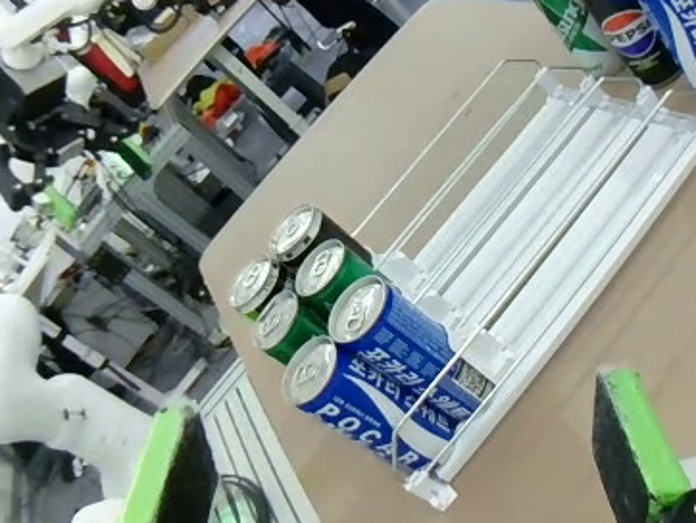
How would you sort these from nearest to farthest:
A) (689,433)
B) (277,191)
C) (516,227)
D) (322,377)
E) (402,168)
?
(689,433), (322,377), (516,227), (402,168), (277,191)

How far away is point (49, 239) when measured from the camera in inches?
104.28

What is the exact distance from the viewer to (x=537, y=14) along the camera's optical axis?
825 millimetres

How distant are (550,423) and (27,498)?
3783 mm

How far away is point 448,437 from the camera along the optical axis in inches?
19.98

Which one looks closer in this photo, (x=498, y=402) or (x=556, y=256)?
(x=498, y=402)

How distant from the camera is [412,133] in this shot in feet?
2.842

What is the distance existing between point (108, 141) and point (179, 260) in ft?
8.219

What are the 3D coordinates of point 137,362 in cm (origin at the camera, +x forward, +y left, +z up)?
(334.8, 105.0, -50.3)

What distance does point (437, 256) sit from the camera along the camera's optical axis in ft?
2.196

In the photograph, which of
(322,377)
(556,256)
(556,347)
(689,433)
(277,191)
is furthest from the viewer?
(277,191)

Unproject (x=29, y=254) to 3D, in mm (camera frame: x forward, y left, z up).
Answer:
(2623, 1287, 10)

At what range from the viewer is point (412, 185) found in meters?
0.792

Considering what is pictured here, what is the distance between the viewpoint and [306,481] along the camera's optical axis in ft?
2.072

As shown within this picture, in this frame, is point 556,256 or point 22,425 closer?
point 556,256

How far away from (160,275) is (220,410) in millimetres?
2057

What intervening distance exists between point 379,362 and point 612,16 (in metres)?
0.355

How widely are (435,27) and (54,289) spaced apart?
2.767 meters

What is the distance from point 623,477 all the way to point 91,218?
9.030 feet

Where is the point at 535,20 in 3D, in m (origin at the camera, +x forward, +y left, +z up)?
(0.821, -0.232, 0.305)

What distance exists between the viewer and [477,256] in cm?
62.5

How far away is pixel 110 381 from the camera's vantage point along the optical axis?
10.123 ft
